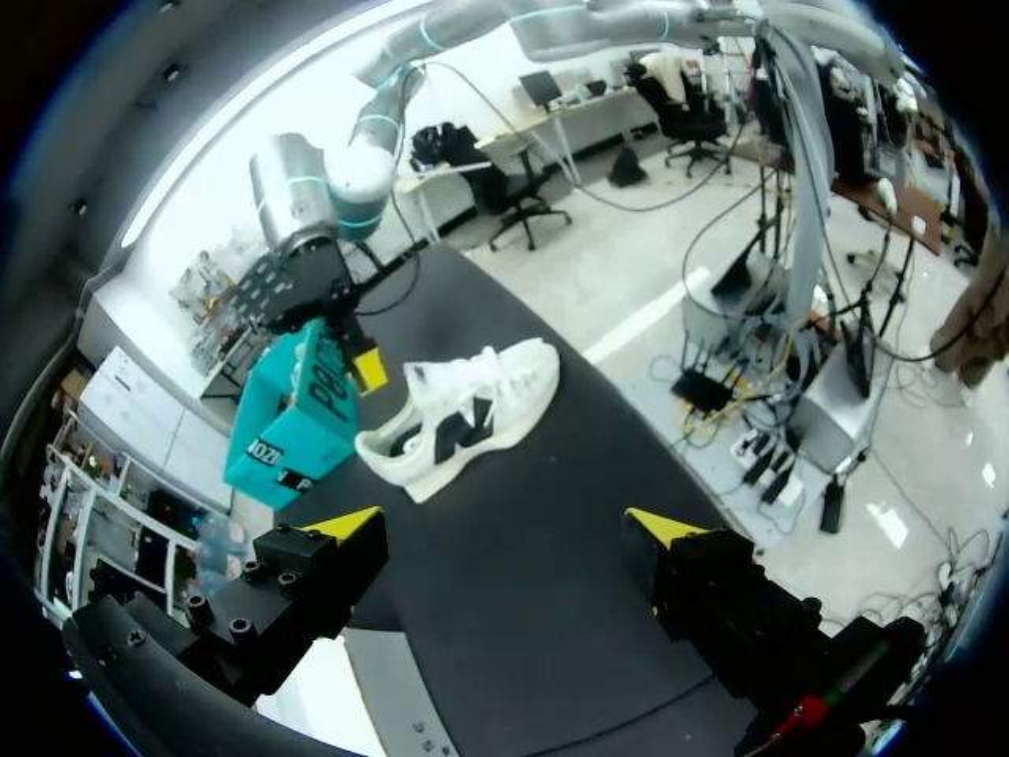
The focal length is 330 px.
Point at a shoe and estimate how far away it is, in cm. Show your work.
Position in the image: (475, 406)
Opposite edges: (366, 463), (553, 347)
Apparent size = √((553 - 366)² + (463 - 347)²) = 220 px
Real size ≈ 28.1 cm
Distance from the camera = focal length · real size / apparent size = 330 · 28.1 / 220 = 42.1 cm
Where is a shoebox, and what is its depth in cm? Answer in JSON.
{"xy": [295, 421], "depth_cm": 47.3}
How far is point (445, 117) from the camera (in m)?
2.362
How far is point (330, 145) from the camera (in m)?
2.096
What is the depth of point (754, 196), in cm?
161.2
